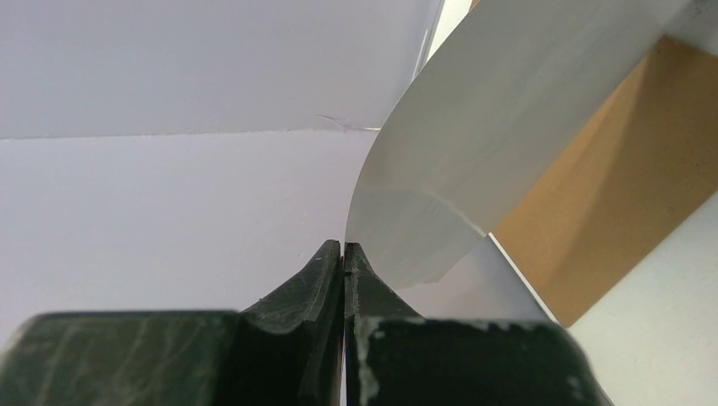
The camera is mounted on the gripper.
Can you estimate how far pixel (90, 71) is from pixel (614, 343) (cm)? I get 78.1 centimeters.
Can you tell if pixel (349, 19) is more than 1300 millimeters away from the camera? no
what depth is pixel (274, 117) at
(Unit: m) About 0.705 meters.
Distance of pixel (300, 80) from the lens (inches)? Pixel (300, 80) sits about 26.5 inches away.
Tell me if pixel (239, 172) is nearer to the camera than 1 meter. yes
